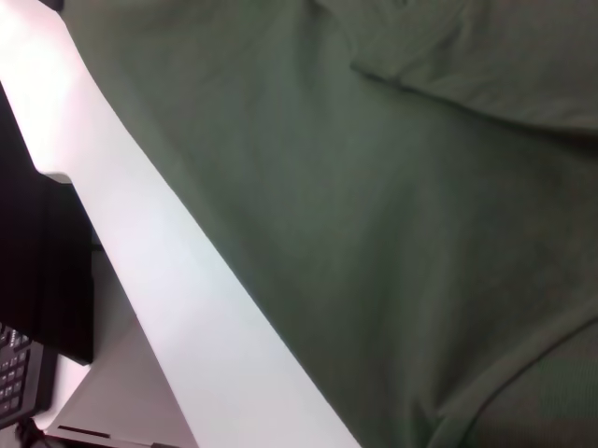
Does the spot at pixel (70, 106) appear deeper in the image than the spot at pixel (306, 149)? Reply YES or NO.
YES
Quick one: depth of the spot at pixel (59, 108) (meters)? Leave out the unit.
0.478
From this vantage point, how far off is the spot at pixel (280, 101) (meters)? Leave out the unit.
0.303
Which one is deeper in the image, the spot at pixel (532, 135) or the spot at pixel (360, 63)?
spot at pixel (360, 63)
